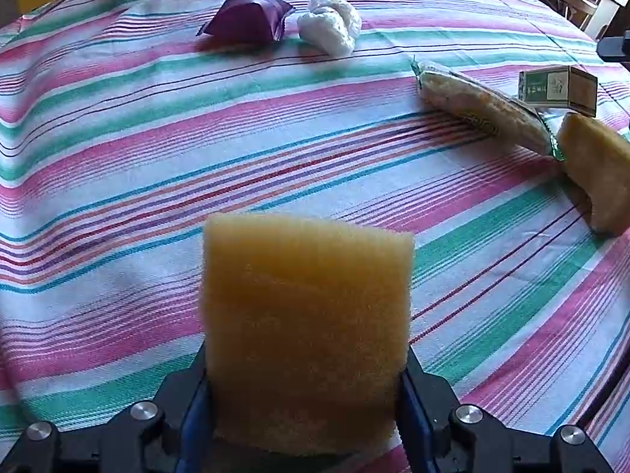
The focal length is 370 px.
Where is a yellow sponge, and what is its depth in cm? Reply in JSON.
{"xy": [308, 329], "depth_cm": 9.1}
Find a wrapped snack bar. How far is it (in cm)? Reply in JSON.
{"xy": [481, 107], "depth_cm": 19.8}
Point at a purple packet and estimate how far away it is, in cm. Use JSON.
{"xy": [248, 17], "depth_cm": 21.1}
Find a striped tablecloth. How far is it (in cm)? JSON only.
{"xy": [98, 197], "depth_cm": 14.7}
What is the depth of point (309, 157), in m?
0.177
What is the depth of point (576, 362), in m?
0.134
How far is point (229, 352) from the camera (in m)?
0.092
